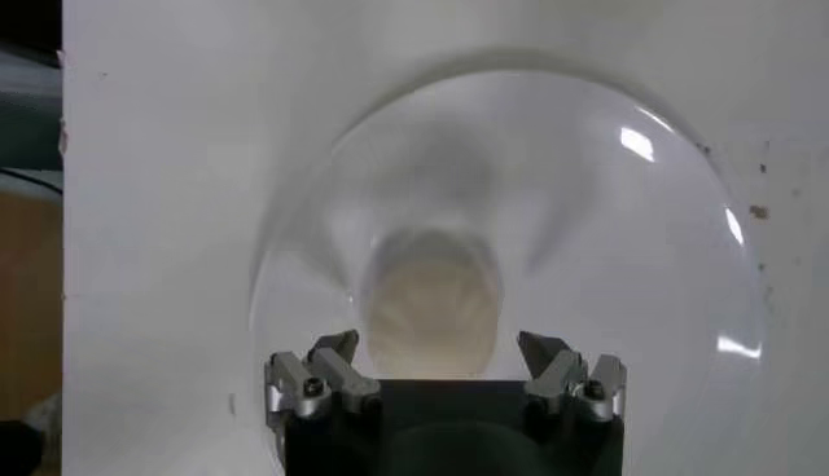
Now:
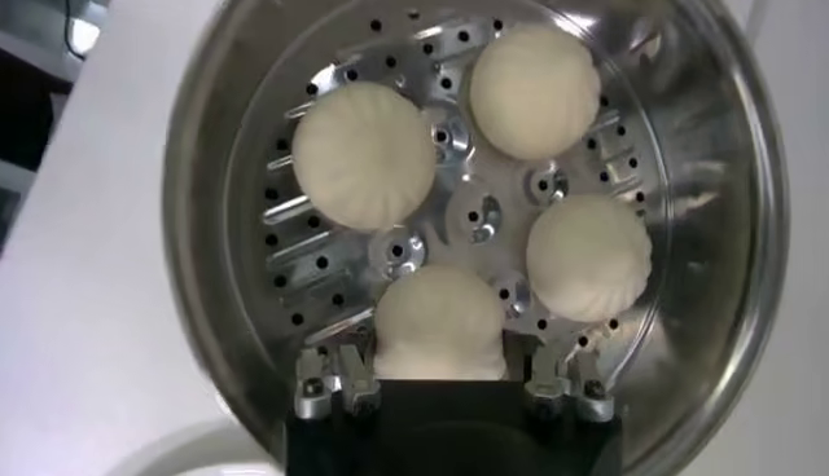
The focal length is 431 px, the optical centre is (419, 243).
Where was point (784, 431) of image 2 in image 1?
out of view
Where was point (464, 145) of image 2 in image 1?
out of view
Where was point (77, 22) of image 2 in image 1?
out of view
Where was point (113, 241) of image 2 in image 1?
out of view
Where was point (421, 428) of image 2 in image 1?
on the gripper
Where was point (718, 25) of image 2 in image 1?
out of view
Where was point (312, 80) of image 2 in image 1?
out of view
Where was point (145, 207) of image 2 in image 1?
out of view
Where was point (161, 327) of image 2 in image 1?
out of view
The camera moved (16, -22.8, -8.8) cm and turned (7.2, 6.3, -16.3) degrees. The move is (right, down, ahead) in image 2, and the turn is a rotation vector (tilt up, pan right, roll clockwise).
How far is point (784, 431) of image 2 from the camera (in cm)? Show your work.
In image 1: out of view, so can't triangulate
Depth ≈ 43.4 cm
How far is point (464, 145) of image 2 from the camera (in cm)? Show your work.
In image 1: out of view, so can't triangulate
Depth ≈ 25.3 cm
